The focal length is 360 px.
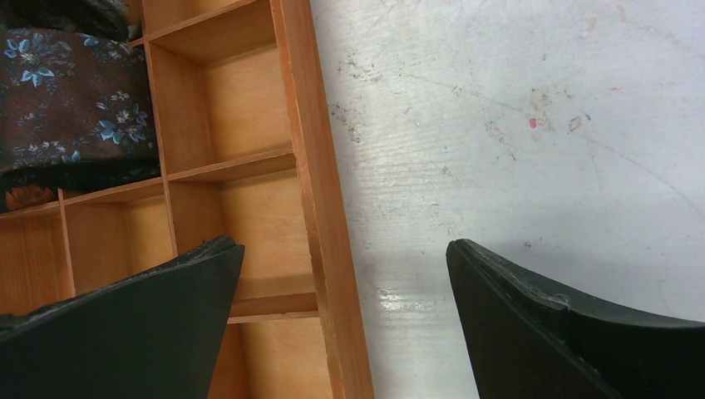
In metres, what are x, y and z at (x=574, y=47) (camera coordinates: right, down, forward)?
(0.119, -0.080, 0.188)

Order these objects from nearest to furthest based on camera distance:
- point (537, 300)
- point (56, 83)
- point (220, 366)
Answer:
point (537, 300) → point (56, 83) → point (220, 366)

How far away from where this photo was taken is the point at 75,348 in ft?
0.20

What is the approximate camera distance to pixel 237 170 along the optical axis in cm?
20.7

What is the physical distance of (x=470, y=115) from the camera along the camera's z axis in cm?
20.3

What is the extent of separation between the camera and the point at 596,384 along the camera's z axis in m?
0.06

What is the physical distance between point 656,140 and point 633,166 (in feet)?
0.05

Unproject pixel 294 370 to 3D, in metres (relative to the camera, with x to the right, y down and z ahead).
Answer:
(-0.036, 0.110, 0.231)

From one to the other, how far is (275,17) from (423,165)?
113 mm

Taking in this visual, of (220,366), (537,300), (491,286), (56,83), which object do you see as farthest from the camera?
(220,366)

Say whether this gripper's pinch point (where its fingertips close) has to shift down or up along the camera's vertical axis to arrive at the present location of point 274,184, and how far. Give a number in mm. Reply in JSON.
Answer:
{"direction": "up", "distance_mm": 27}

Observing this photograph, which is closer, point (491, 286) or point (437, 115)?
point (491, 286)

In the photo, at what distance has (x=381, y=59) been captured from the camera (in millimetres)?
218

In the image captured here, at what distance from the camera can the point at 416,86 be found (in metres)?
0.21

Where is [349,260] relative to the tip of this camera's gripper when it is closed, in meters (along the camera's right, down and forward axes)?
(0.003, 0.019, 0.067)

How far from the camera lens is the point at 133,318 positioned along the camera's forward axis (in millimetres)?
76

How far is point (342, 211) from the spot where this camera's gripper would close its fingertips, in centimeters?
7.2

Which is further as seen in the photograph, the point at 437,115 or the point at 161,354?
the point at 437,115

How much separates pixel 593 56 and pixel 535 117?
4.1 centimetres

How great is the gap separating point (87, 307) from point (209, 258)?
0.04m

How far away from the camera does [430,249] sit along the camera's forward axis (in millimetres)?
210

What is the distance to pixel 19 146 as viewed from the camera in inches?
6.81

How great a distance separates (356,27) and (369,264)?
0.482 feet

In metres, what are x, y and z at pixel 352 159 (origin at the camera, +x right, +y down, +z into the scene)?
(0.001, -0.025, 0.223)

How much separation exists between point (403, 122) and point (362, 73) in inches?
1.59

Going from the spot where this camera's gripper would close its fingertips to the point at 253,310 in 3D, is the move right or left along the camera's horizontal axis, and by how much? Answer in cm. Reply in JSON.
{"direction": "left", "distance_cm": 5.0}

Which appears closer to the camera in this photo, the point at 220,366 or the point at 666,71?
the point at 666,71
